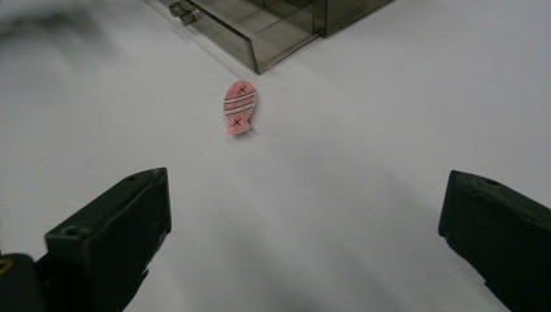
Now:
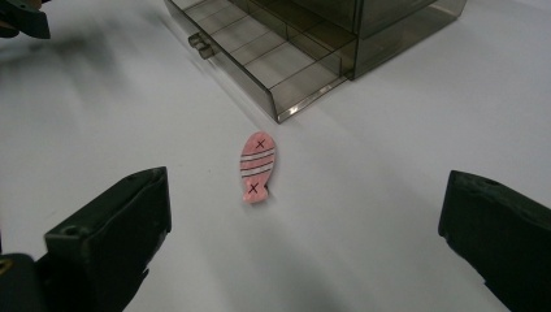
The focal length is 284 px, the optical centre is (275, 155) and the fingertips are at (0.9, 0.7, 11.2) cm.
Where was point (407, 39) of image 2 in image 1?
[372, 3]
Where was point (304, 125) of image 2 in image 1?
[282, 74]
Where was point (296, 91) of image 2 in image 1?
[274, 47]
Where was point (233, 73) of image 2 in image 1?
[213, 36]
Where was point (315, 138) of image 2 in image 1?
[292, 84]
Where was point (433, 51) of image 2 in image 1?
[397, 13]
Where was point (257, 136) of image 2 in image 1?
[239, 84]
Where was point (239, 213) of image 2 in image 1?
[224, 145]
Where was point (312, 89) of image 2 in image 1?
[288, 45]
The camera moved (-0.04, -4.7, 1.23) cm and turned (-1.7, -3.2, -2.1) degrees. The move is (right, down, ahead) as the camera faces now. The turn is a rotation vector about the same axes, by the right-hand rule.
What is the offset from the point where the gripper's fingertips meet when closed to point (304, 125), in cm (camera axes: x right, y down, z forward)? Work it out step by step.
Match in image 1: (282, 74)
Lens distortion: small
Without the rotation = (282, 74) rotated by (1.7, 3.2, 2.1) degrees = (301, 65)
Disparity in y = 65 - 125 = -60 px
Pixels from centre = 65 - 155 = -90 px
Depth = (focal length · move down - pixels from centre · move ahead) / disparity = (284 · (-4.7) - (-90) · 1.23) / (-60) = (-1334.8 - (-110.7)) / (-60) = -1224.1 / (-60) = 20.4 cm
Right of the camera = (x - centre x) · depth / focal length = (304 - 275) · 20.4 / 284 = 2.1 cm
Down from the camera = (y - centre y) · depth / focal length = (125 - 155) · 20.4 / 284 = -2.2 cm
From the fingertips = (right, down, depth) - fingertips = (2.1, -2.2, 20.4) - (0.9, 0.7, 11.2) = (1.2, -2.9, 9.2) cm
Is that point where the fingertips would close? no
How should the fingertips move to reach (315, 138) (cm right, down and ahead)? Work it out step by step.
Match in image 1: (292, 84)
Lens distortion: small
Without the rotation = (292, 84) rotated by (1.7, 3.2, 2.1) degrees = (311, 76)
Disparity in y = 76 - 138 = -62 px
Pixels from centre = 76 - 155 = -79 px
Depth = (focal length · move down - pixels from centre · move ahead) / disparity = (284 · (-4.7) - (-79) · 1.23) / (-62) = (-1334.8 - (-97.17)) / (-62) = -1237.63 / (-62) = 20.0 cm
Right of the camera = (x - centre x) · depth / focal length = (315 - 275) · 20.0 / 284 = 2.8 cm
Down from the camera = (y - centre y) · depth / focal length = (138 - 155) · 20.0 / 284 = -1.2 cm
From the fingertips = (right, down, depth) - fingertips = (2.8, -1.2, 20.0) - (0.9, 0.7, 11.2) = (1.9, -1.9, 8.8) cm
Is that point where the fingertips would close? no
